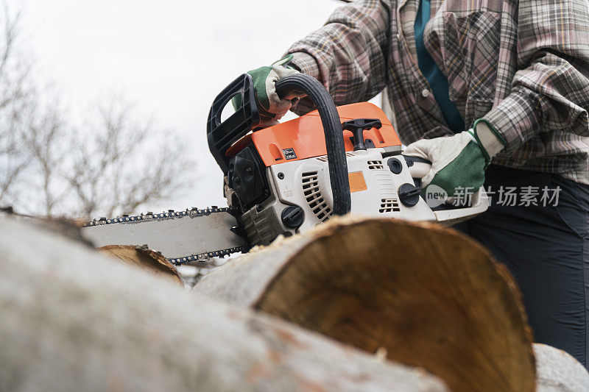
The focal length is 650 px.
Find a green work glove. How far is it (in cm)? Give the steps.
Location: (459, 157)
Opposite edges: (422, 179), (504, 141)
Size in pixels = sqrt((504 - 422)^2 + (179 - 141)^2) = 90 px
Real size ≈ 11.6 cm
Distance from the camera = focal length * real size / size in pixels = 650 * 11.6 / 90 = 83.8 cm
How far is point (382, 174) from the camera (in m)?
0.748
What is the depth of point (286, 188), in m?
0.718
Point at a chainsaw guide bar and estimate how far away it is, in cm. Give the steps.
Location: (173, 232)
Opposite edges: (82, 229), (245, 240)
Size in pixels = sqrt((245 - 82)^2 + (240 - 229)^2) = 163 px
Real size ≈ 18.3 cm
Distance from the camera = focal length * real size / size in pixels = 650 * 18.3 / 163 = 73.0 cm
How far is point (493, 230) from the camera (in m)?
0.983
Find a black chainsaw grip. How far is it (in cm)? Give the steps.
Location: (328, 131)
Opposite edges: (302, 73), (350, 209)
Size in pixels = sqrt((350 - 302)^2 + (209 - 73)^2) = 144 px
Real size ≈ 14.8 cm
Distance from the camera = focal length * real size / size in pixels = 650 * 14.8 / 144 = 66.8 cm
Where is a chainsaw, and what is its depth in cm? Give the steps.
Location: (288, 179)
Opposite edges: (85, 223), (480, 188)
Size in pixels = sqrt((480 - 85)^2 + (223 - 188)^2) = 397 px
Real size ≈ 44.7 cm
Distance from the camera = focal length * real size / size in pixels = 650 * 44.7 / 397 = 73.2 cm
